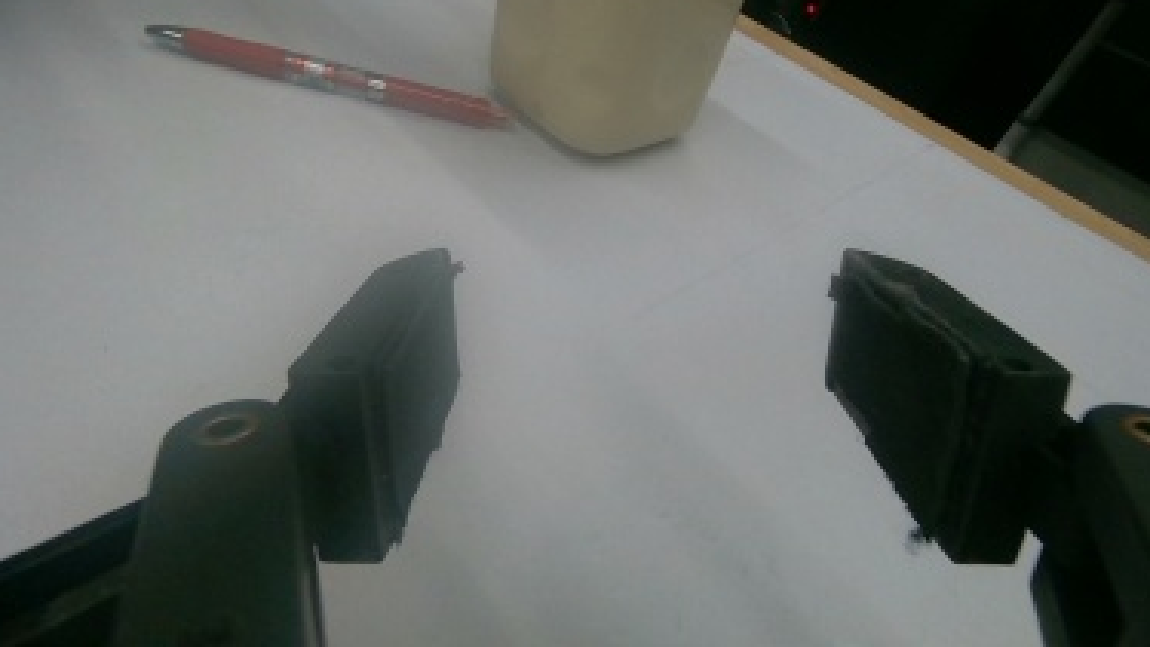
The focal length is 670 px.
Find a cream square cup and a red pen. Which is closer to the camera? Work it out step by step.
Cream square cup: pixel (617, 16), depth: about 23.8 cm
Red pen: pixel (323, 75), depth: about 27.1 cm
Depths: 23.8 < 27.1
Closer to the camera: cream square cup
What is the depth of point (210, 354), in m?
0.168
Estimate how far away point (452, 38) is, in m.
0.343
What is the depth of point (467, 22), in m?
0.362
